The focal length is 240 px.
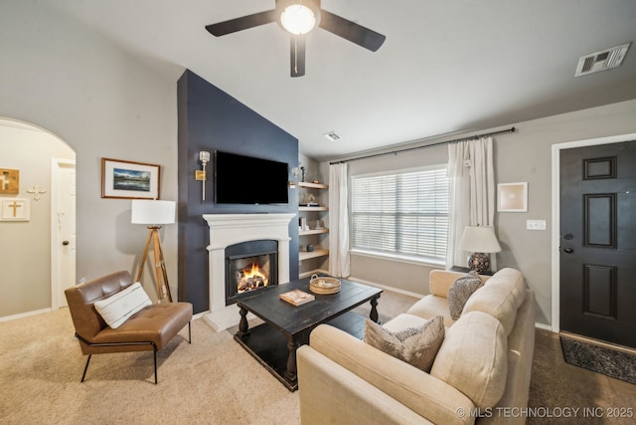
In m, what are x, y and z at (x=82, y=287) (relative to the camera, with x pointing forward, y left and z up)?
(1.88, 1.87, -0.59)

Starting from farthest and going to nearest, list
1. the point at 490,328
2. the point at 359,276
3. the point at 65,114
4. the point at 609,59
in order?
the point at 359,276 > the point at 65,114 > the point at 609,59 > the point at 490,328

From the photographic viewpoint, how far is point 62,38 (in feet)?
8.19

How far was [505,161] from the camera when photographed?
2936 mm

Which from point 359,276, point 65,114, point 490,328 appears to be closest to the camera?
point 490,328

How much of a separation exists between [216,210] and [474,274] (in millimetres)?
3051

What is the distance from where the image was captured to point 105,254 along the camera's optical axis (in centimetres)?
271

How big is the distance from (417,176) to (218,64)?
3171 millimetres

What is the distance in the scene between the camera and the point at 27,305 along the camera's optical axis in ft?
9.66

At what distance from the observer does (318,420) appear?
117cm

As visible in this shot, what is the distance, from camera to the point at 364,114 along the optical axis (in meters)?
3.19

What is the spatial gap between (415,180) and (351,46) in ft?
7.55

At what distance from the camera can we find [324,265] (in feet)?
16.6

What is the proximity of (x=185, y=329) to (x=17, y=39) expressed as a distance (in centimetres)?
336

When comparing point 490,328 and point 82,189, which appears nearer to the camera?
point 490,328

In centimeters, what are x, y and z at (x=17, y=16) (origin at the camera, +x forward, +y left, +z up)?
(229, 292, 190)

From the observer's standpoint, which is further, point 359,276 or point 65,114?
point 359,276

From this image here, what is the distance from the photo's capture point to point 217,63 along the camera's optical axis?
2.73 meters

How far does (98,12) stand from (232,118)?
5.05 feet

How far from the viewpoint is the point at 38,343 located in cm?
237

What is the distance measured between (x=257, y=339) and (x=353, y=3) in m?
3.12

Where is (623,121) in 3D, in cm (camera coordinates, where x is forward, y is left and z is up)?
(231, -299, 88)

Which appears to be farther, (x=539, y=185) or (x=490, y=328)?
(x=539, y=185)
